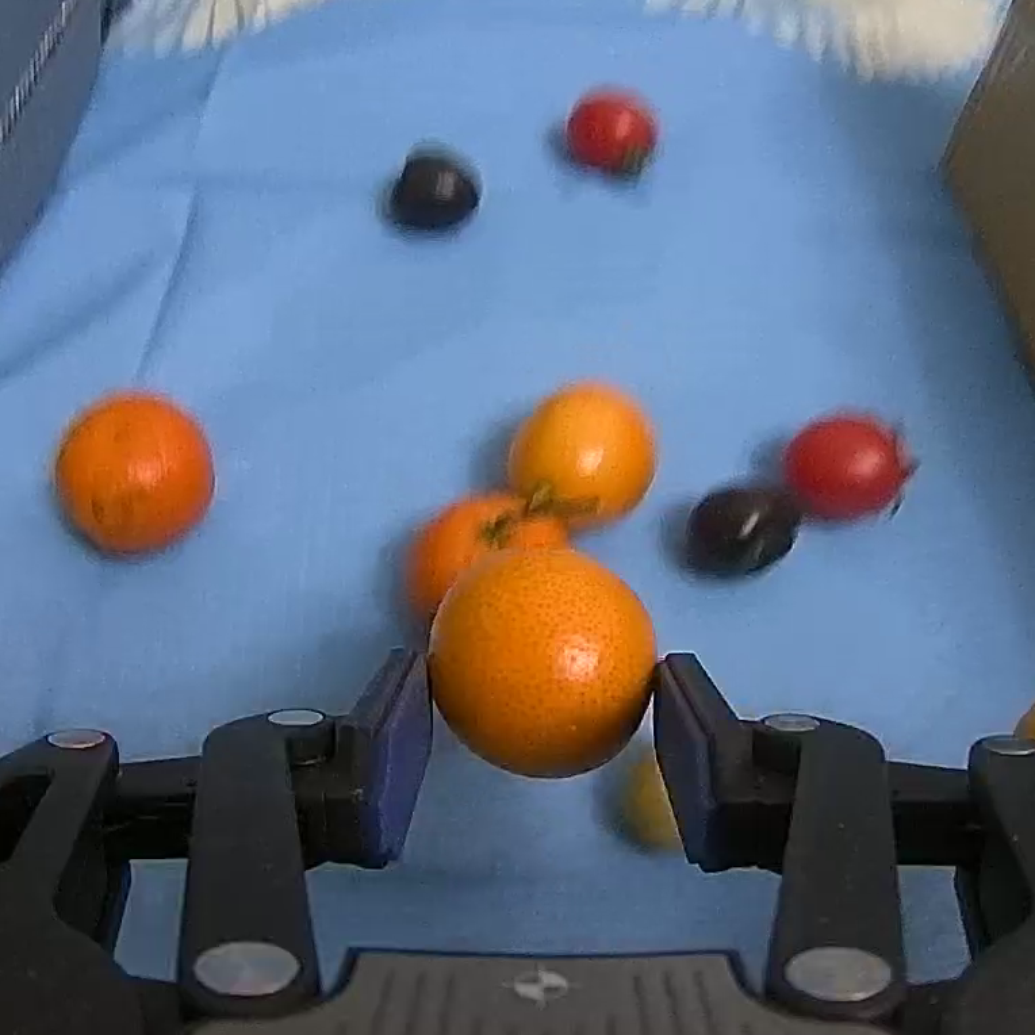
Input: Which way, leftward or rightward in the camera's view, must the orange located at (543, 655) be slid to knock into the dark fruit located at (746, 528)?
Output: rightward
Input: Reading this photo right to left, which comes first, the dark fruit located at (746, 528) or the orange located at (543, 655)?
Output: the dark fruit
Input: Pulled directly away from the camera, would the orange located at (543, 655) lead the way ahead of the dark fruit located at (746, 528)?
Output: no
